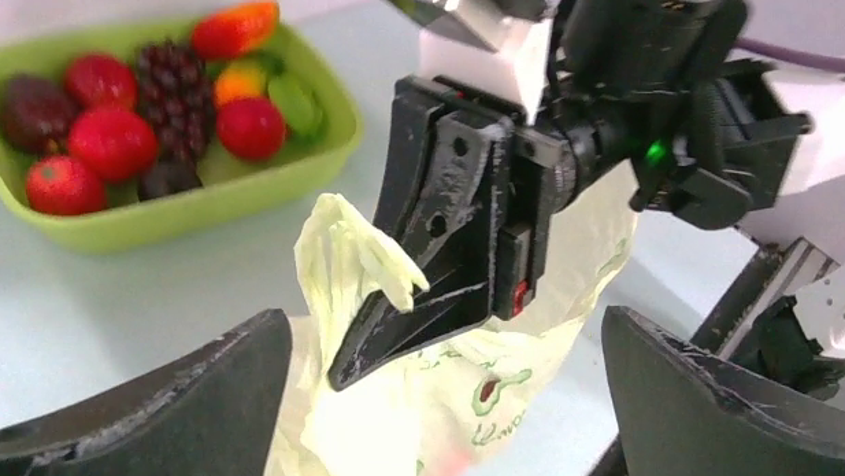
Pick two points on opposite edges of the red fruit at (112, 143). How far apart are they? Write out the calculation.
True size ≈ 7.0 cm
Edges: (93, 169), (136, 113)
Size in pixels = √((136 − 93)² + (169 − 113)²) = 71 px
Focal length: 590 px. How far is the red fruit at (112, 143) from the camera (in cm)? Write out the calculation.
Depth = focal length × true size ÷ size in pixels = 590 × 7.0 ÷ 71 = 58.2 cm
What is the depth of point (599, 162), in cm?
28.9
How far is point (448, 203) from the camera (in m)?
0.23
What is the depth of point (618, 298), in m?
0.70
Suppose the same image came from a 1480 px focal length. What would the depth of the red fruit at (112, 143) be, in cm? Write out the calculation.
Depth = focal length × true size ÷ size in pixels = 1480 × 7.0 ÷ 71 = 145.9 cm
